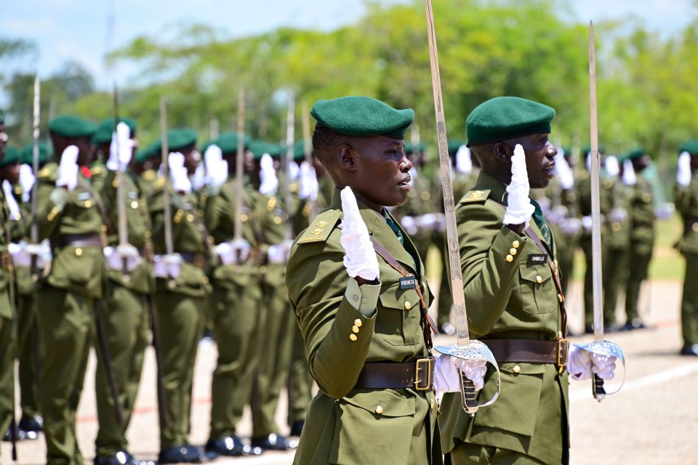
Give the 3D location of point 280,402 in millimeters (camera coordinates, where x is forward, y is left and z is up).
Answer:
(22845, 682, -1693)

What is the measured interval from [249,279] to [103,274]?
2038mm

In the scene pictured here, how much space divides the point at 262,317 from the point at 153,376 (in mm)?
8528

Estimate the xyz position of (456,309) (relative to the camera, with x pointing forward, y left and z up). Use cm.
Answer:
(738, -35, -25)

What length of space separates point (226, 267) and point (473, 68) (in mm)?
49482

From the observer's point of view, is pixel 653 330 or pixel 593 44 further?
pixel 653 330

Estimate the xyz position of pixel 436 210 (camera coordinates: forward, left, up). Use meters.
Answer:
(34.53, -1.31, 0.33)

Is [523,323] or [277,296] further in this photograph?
[277,296]

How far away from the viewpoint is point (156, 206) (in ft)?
56.7

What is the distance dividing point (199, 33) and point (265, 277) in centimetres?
6151

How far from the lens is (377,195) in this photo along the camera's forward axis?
25.2ft

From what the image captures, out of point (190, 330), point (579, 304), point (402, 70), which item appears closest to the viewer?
point (190, 330)

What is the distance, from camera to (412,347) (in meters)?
7.55

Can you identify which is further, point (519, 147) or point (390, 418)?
point (519, 147)

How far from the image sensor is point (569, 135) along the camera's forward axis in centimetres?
7012

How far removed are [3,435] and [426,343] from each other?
7.58 m

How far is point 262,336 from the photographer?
17861 millimetres

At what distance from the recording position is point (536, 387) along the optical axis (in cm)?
932

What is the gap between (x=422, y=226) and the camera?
3325cm

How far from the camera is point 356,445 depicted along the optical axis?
23.7ft

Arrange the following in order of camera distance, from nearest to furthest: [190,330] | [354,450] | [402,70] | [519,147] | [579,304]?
1. [354,450]
2. [519,147]
3. [190,330]
4. [579,304]
5. [402,70]

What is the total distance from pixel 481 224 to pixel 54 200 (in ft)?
20.2

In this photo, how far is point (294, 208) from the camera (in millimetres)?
20703
